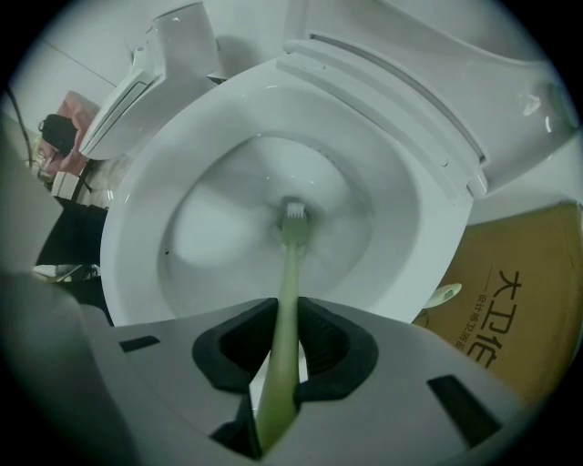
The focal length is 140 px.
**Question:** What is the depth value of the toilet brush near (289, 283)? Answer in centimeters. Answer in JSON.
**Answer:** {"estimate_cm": 12.0}

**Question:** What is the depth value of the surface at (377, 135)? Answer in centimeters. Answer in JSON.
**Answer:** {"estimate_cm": 12.1}

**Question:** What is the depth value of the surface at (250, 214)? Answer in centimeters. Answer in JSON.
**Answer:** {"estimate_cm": 30.6}

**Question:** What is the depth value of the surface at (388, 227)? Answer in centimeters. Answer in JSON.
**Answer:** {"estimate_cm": 13.1}

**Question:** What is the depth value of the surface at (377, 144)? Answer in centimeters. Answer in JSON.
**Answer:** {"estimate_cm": 12.7}

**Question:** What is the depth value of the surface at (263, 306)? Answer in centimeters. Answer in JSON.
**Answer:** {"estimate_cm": 9.0}

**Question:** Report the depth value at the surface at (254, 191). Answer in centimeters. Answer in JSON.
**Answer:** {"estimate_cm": 29.2}

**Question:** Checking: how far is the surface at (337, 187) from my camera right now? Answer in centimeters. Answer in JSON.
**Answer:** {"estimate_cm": 25.8}

